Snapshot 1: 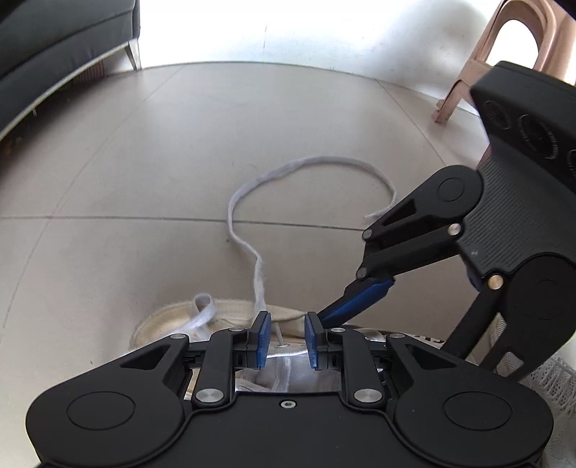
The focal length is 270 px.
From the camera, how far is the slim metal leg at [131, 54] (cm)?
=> 61.7
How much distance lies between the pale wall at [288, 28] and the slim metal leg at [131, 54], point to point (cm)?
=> 54.3
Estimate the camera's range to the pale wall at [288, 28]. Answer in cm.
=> 62.8
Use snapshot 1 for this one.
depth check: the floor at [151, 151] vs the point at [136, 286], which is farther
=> floor at [151, 151]
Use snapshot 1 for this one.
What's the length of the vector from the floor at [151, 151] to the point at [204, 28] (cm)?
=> 60.6
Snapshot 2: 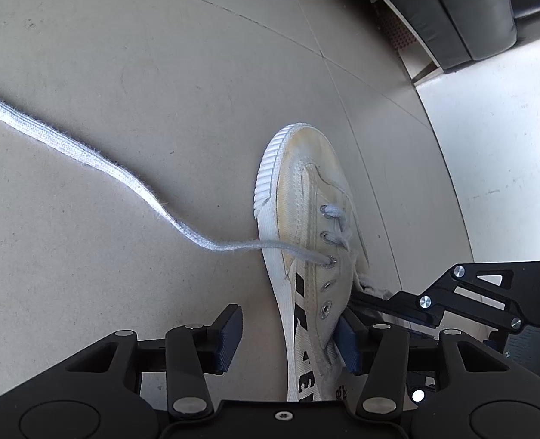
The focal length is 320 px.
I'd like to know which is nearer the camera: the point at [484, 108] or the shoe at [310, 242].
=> shoe at [310, 242]
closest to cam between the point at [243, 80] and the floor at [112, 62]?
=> floor at [112, 62]
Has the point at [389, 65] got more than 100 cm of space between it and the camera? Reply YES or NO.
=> NO
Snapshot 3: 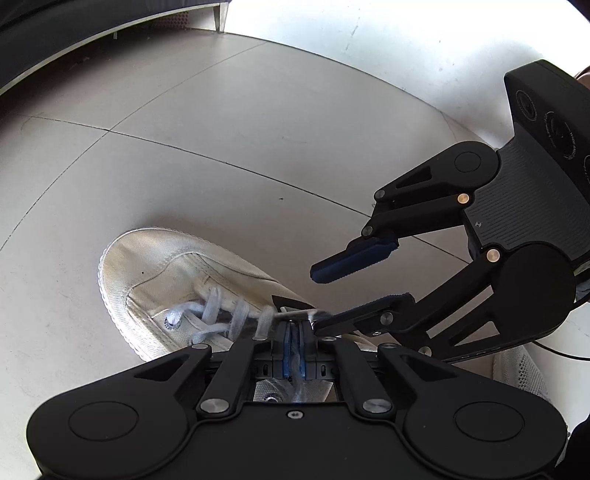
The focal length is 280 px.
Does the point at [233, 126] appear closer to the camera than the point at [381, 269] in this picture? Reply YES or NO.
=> NO
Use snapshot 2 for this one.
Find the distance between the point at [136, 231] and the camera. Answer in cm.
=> 16.7
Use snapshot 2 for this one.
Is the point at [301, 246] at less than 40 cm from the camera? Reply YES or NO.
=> YES
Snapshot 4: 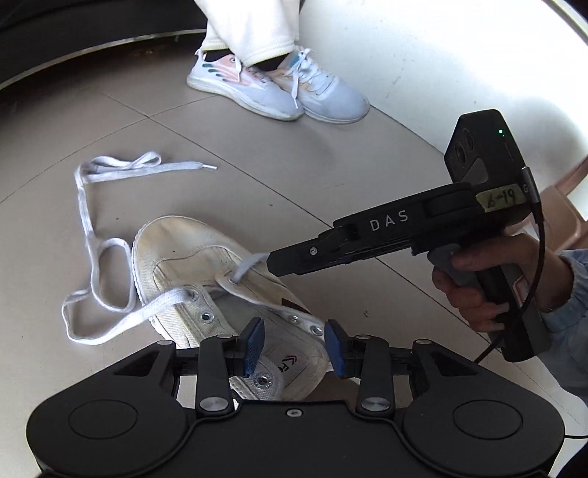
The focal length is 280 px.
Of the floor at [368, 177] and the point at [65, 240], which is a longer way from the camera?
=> floor at [368, 177]
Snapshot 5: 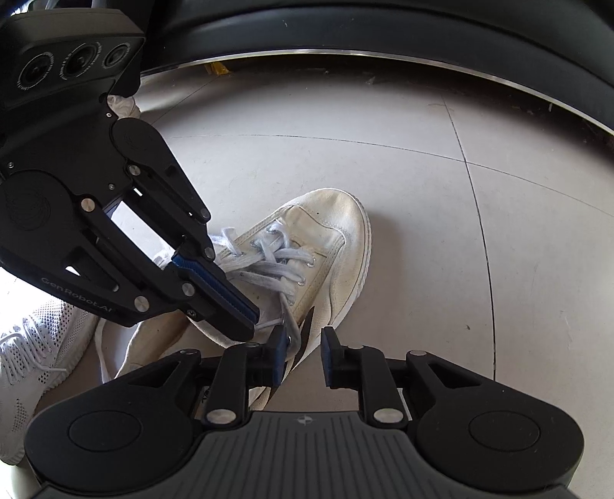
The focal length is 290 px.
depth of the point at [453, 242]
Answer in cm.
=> 24.5
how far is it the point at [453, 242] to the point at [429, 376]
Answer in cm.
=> 20.6
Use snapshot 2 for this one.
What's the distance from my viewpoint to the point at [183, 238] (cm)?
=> 18.9
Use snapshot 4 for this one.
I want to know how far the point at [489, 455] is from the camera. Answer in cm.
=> 3.8
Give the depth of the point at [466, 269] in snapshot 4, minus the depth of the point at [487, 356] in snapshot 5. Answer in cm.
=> -2.9
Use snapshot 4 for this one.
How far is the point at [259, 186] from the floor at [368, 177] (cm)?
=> 21.0
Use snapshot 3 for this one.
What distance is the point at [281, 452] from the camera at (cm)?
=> 4.6
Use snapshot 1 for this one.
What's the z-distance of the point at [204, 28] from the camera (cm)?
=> 60.7
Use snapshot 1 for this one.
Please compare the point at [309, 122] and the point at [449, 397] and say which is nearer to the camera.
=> point at [449, 397]
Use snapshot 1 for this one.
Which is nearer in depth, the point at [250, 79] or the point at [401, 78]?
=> point at [250, 79]
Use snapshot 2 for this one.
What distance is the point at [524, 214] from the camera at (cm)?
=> 77.3
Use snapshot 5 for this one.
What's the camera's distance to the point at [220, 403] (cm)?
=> 6.0
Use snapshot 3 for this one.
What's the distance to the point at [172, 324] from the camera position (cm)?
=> 16.0
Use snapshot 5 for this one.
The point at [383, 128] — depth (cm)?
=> 37.7
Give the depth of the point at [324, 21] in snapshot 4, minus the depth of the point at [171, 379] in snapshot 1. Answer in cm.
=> 59.8
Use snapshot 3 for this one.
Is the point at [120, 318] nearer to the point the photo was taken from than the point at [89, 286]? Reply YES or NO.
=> YES
